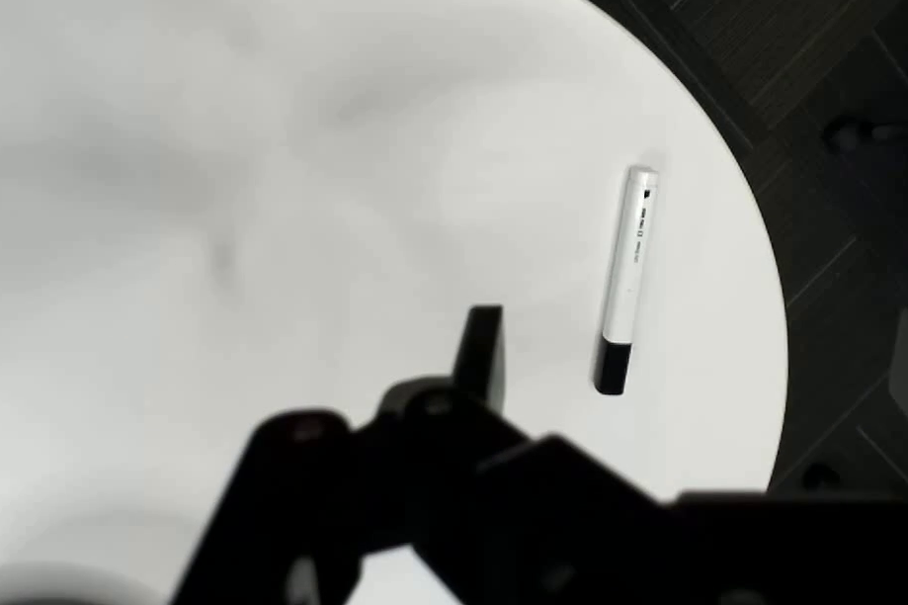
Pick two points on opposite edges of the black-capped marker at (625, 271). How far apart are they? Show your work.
Real span ≈ 14.1 cm
Edge pixels: (606, 395), (642, 166)
Span in pixels = √((642 - 606)² + (395 - 166)²) = 232 px
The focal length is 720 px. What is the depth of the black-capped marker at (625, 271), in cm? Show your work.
Depth = focal length · real span / span in pixels = 720 · 14.1 / 232 = 43.8 cm
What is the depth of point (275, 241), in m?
0.391
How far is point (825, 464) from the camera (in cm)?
149.4
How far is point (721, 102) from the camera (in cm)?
121.9
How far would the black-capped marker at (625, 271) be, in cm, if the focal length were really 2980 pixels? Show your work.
Depth = focal length · real span / span in pixels = 2980 · 14.1 / 232 = 181.1 cm
